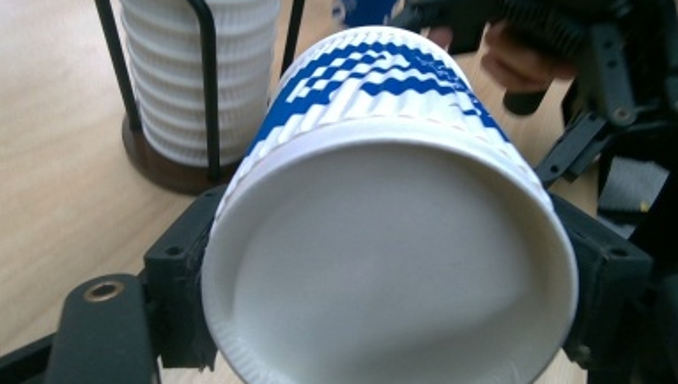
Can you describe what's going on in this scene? A black gripper is holding a white ridged cup with blue printing, seen end-on up close. Behind it, a stack of white ridged cups stands in a rack with black bars and a dark brown round base on a light wooden surface. At the upper right, a hand is gripping some black equipment.
How far do you reckon the surface at column 154, row 296 is from the cup at column 383, row 239? Tell me briefly. About 4.3 centimeters, straight-line.
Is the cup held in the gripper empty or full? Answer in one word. Empty
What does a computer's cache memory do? It keeps frequently used data close to the processor so it can be reached faster.
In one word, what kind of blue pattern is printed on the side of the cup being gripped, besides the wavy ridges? Checkered
